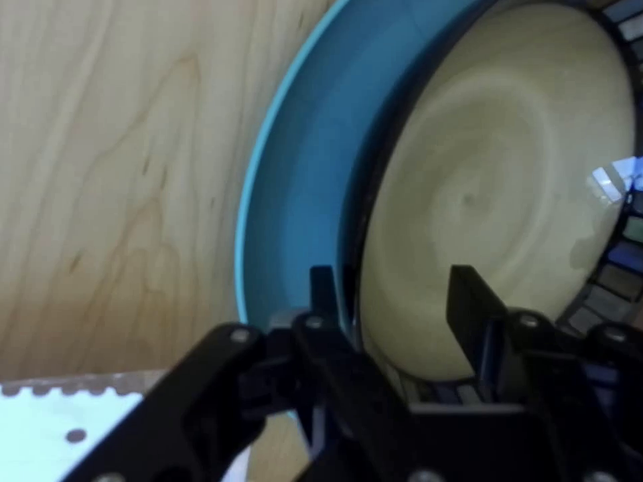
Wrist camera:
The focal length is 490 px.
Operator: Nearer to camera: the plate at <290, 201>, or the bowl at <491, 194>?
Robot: the plate
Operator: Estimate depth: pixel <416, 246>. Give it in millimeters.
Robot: 236 millimeters
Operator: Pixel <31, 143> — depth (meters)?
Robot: 0.145 meters
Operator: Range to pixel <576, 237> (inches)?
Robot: 10.7 inches
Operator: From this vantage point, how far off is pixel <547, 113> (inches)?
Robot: 9.6 inches
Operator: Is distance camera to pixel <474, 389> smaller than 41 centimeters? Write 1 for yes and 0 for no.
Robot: 1
